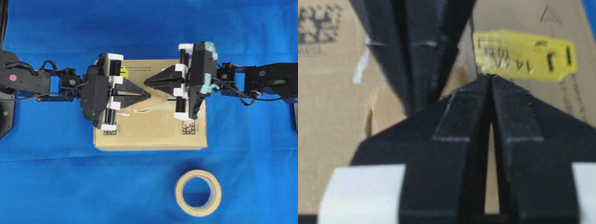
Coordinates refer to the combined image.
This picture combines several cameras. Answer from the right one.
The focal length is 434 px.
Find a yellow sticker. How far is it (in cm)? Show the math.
Pixel: (523, 57)
Edges: (474, 52), (576, 58)
Size in the image = √((576 − 474)² + (58 − 52)²) = 102 px
Actual size ≈ 6.1 cm
Distance from the camera = focal length × actual size ÷ size in the image = 434 × 6.1 ÷ 102 = 26.0 cm
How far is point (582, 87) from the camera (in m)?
0.243
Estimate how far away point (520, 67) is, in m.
0.246
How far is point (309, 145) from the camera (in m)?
0.202
